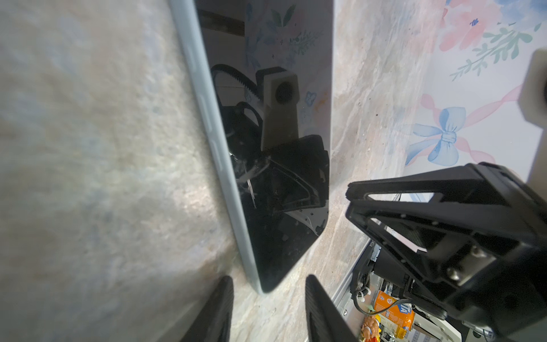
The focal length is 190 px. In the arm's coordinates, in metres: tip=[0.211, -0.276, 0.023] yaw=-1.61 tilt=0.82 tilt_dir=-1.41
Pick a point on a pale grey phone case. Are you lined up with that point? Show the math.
Pale grey phone case: pixel (207, 118)
Going straight down, the gripper lands at: (257, 278)
Gap right in the picture: about -0.018 m
Gap up in the picture: about 0.074 m
Picture right, in the arm's axes = (cos(yaw), sin(yaw)) = (cos(-1.61), sin(-1.61)) = (-0.039, -0.999)
Picture up, in the arm's axes = (-sin(yaw), cos(yaw)) = (0.999, -0.039)
Move = gap right * picture right + gap up * picture up = -0.018 * (-0.039, -0.999) + 0.074 * (0.999, -0.039) = (0.075, 0.015) m
New position = tip + move = (0.211, -0.276) + (0.075, 0.015) = (0.286, -0.261) m
Length of the move = sqrt(0.075^2 + 0.015^2) = 0.076 m
Lined up (within 0.02 m)? 0.076 >= 0.02, so no
